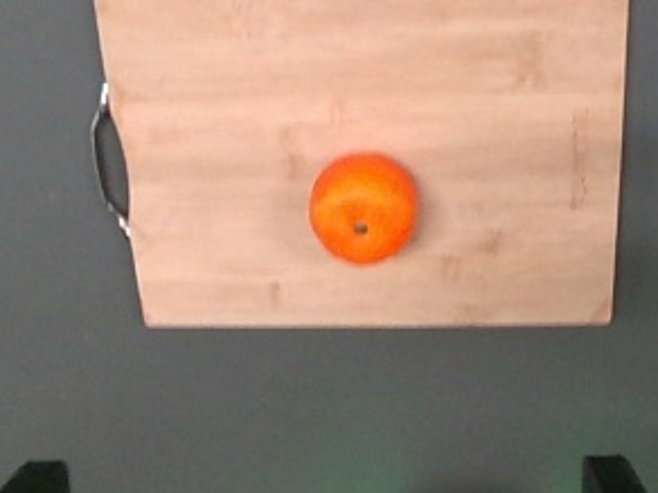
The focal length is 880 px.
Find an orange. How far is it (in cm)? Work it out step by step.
Location: (366, 196)
Endpoints: (363, 154), (363, 262)
Size in the image = 262 - 154 = 108 px
Physical size ≈ 6.9 cm
Depth = focal length · physical size / size in the image = 880 · 6.9 / 108 = 56.2 cm
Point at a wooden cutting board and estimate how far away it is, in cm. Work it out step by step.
Location: (481, 79)
Endpoints: (125, 153), (620, 145)
Size in the image = √((620 - 125)² + (153 - 145)²) = 495 px
Physical size ≈ 32.3 cm
Depth = focal length · physical size / size in the image = 880 · 32.3 / 495 = 57.4 cm
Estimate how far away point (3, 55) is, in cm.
57.1
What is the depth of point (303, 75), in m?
0.554
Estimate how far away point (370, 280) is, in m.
0.600
